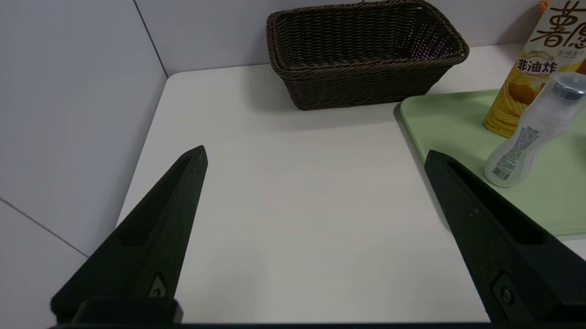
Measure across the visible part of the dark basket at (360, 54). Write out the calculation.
Actual size ≈ 29.5 cm
Opposite edges: (270, 62), (465, 43)
Apparent size = √((465 - 270)² + (62 - 43)²) = 196 px
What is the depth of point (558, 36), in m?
0.340
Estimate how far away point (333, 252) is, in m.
0.347
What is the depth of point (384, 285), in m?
0.319
